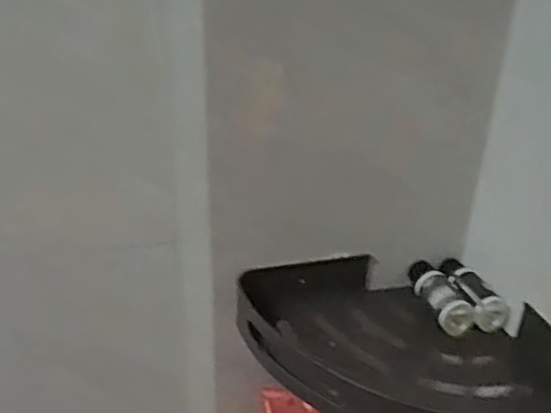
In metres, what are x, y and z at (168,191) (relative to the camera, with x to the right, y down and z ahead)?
(-0.147, -0.021, 0.878)

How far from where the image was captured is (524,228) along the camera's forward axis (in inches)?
18.25

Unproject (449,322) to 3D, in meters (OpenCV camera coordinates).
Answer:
(0.135, 0.091, 0.474)

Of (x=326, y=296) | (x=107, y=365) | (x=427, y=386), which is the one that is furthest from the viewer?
(x=107, y=365)

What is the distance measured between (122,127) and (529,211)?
522 millimetres

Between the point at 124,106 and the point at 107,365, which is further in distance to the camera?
the point at 107,365

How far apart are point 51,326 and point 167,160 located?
0.880 feet

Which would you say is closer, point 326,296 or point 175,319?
point 326,296

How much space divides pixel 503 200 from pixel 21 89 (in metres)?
0.489

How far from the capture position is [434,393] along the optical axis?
0.416 meters

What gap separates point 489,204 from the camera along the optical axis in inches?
19.49

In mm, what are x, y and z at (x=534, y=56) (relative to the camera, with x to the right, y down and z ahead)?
(190, -110, 449)

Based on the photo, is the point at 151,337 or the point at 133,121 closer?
the point at 133,121

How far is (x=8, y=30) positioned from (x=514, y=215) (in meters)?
0.484

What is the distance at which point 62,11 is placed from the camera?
0.655m

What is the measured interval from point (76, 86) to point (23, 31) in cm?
10.2

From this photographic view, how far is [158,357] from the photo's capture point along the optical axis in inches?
36.22

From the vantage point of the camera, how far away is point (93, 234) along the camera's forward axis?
83.5cm

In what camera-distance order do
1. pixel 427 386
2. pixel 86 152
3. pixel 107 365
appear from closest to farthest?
pixel 427 386 < pixel 86 152 < pixel 107 365

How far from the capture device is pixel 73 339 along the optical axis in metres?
0.860

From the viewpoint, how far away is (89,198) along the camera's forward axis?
80.9 cm

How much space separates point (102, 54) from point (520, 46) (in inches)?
18.36

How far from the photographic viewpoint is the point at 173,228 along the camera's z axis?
89.9 cm
